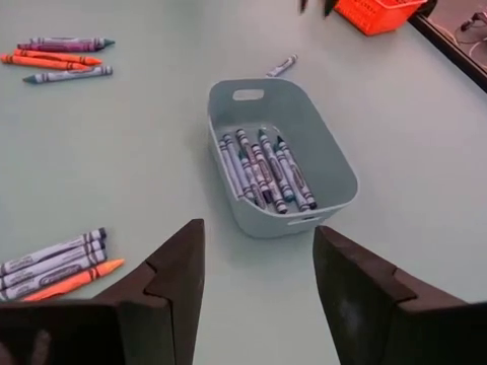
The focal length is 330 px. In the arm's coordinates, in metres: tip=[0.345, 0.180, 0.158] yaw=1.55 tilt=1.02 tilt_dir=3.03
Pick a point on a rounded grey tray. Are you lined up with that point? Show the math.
Rounded grey tray: pixel (332, 169)
Going straight down, the gripper lands at: (216, 343)
Offset right in the image ≈ 0.097 m
Offset up in the image ≈ 0.142 m
Image right, in the arm's axes = (cos(yaw), sin(yaw)) = (cos(1.55), sin(1.55)) = (0.021, 1.000)
Image up, in the arm's axes = (-sin(yaw), cos(yaw)) = (-1.000, 0.021)
Move = offset right × image right + offset up × image up = 0.097 × (0.021, 1.000) + 0.142 × (-1.000, 0.021) = (-0.140, 0.100) m
Target = tip + move = (0.345, 0.180) + (-0.140, 0.100) = (0.205, 0.280) m
Length of the move = √((-0.140)² + 0.100²) = 0.172 m
Lined up (within 0.02 m)? 0.172 ≥ 0.02, so no
